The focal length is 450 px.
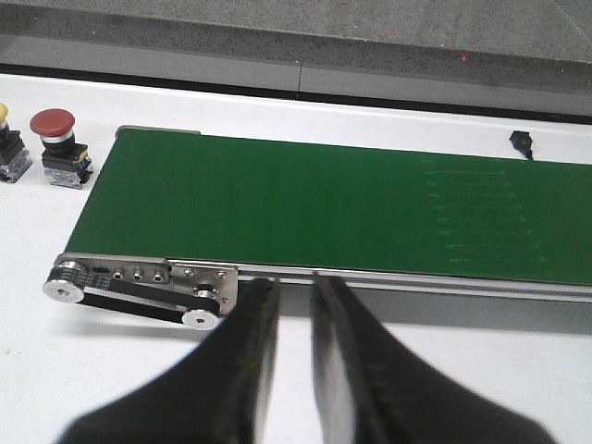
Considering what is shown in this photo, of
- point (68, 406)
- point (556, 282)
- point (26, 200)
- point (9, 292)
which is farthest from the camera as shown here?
point (26, 200)

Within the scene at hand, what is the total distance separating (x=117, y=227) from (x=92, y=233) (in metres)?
0.018

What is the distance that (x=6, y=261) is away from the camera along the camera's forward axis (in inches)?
15.83

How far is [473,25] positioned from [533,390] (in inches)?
18.07

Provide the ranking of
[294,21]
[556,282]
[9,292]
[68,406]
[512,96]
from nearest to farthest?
[68,406]
[556,282]
[9,292]
[294,21]
[512,96]

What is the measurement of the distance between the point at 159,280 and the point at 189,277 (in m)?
0.022

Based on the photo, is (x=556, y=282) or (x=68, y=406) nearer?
(x=68, y=406)

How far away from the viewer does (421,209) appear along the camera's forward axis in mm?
397

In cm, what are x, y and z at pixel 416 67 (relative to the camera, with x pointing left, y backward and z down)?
(-15.2, -57.9, -17.1)

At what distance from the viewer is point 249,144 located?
43.7 centimetres

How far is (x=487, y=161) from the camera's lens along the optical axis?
1.479 feet

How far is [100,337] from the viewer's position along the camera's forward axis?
1.196 feet

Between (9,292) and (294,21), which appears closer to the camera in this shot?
(9,292)

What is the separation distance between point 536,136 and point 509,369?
352 mm

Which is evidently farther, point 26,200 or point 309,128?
point 309,128

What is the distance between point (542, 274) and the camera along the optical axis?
359 millimetres

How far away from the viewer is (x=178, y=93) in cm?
60.5

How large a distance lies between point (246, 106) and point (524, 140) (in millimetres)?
360

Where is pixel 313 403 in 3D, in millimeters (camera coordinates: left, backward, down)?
(-12, -346, 153)

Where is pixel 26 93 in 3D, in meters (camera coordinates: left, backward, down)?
(0.338, -0.572, -0.135)

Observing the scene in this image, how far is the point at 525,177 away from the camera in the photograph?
17.33 inches

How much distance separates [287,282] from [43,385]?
19.3 centimetres

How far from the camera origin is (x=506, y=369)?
378 mm
